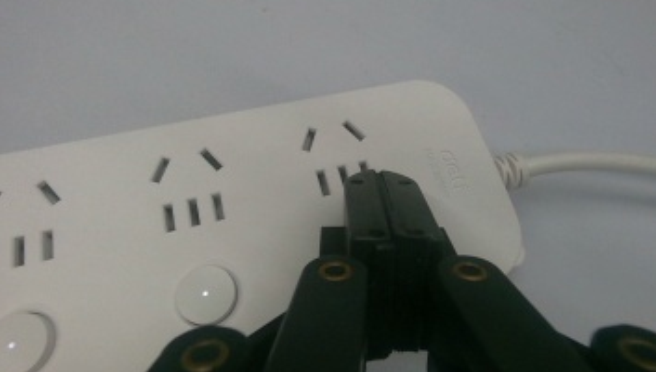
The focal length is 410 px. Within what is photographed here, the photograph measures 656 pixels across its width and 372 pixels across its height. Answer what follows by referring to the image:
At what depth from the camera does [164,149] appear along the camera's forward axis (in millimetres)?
124

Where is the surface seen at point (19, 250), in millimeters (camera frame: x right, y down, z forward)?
(-83, 17, 109)

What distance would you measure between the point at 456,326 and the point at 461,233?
0.06m

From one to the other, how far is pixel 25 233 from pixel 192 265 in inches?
1.81

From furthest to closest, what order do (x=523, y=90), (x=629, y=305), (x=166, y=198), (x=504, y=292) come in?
(x=523, y=90)
(x=629, y=305)
(x=166, y=198)
(x=504, y=292)

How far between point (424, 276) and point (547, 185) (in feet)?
0.38

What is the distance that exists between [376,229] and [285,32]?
0.436 ft

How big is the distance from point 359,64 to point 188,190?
0.10 m

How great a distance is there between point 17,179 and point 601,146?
0.22 metres

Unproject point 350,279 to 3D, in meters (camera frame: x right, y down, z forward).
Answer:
(0.004, 0.016, 0.070)

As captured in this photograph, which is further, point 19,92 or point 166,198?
point 19,92

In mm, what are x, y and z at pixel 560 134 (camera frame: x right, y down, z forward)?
(104, -23, 178)

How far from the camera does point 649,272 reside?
155mm

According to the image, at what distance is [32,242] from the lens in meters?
0.11

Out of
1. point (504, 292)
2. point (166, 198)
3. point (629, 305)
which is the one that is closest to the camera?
point (504, 292)

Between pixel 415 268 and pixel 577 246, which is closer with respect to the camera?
pixel 415 268

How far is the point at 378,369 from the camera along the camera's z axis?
0.13 metres

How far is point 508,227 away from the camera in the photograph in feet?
0.40

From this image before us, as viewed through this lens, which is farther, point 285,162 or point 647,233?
point 647,233

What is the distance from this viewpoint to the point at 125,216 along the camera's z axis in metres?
0.11

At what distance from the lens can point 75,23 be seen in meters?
0.17

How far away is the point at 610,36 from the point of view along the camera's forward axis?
0.20 m

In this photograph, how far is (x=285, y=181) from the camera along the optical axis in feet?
0.40
